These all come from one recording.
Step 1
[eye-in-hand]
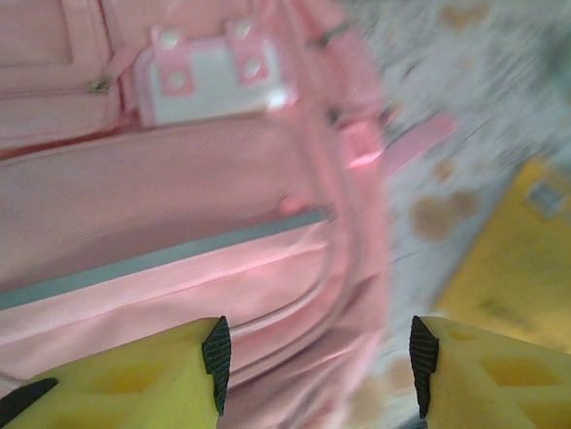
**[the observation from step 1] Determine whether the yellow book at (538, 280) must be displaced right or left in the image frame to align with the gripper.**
Left

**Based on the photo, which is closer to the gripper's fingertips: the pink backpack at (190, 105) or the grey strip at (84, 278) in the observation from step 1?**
The grey strip

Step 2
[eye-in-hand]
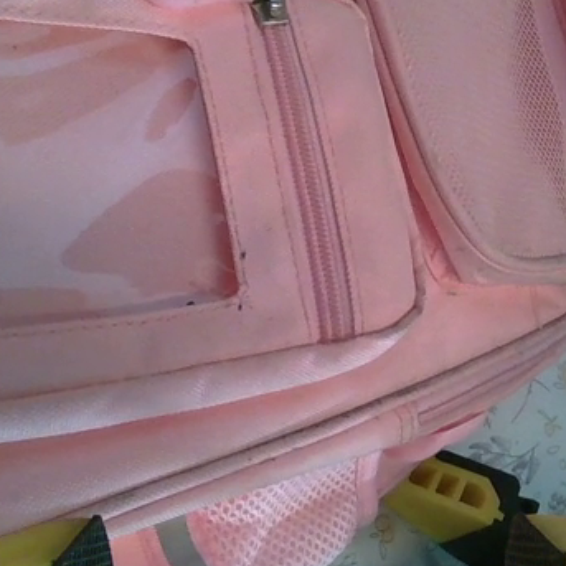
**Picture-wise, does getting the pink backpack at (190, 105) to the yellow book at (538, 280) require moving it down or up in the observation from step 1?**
Down

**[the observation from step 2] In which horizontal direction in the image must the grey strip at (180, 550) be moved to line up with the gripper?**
Right

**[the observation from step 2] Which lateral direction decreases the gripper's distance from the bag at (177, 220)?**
Left

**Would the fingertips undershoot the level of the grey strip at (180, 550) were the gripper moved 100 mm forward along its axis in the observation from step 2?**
No

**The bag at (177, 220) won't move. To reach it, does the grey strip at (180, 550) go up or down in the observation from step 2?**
Up

